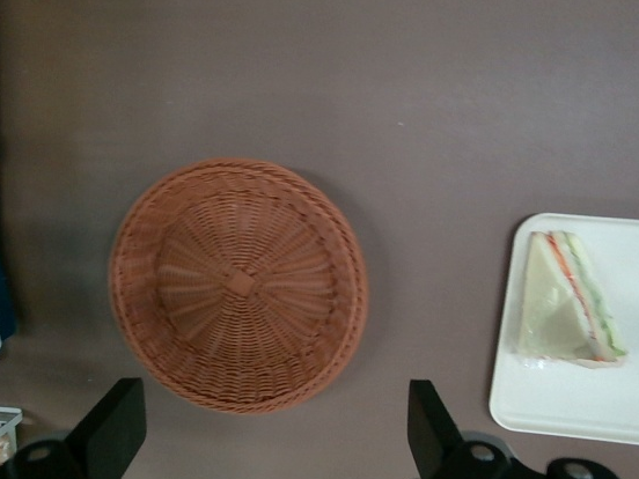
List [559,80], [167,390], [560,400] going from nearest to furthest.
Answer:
[559,80] → [560,400] → [167,390]

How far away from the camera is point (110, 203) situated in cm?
54.4

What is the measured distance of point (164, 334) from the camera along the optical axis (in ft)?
1.793

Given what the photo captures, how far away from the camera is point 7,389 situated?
1.973 ft

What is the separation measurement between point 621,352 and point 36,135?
72.3 cm

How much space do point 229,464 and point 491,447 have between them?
1.879 feet

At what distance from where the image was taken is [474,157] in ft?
1.645

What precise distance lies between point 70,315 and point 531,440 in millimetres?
605

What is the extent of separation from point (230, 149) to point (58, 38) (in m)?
0.239

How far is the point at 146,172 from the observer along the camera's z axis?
535 mm

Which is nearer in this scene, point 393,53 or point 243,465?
point 393,53

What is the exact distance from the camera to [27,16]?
1.691 ft

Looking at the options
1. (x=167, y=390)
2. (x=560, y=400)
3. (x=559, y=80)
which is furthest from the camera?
(x=167, y=390)

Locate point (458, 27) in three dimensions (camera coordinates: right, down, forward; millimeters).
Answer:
(149, -227, 480)

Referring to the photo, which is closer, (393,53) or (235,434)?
(393,53)

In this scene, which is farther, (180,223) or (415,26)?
(180,223)

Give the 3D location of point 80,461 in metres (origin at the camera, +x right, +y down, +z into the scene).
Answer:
(-0.059, 0.055, 0.109)

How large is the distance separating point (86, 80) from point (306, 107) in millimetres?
263

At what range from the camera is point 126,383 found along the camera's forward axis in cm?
13.9

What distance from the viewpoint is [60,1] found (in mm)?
510

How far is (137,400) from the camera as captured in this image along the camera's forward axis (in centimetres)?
14.2

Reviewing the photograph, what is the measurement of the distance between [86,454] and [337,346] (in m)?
0.402

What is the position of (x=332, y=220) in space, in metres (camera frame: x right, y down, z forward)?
(0.014, -0.020, 0.470)
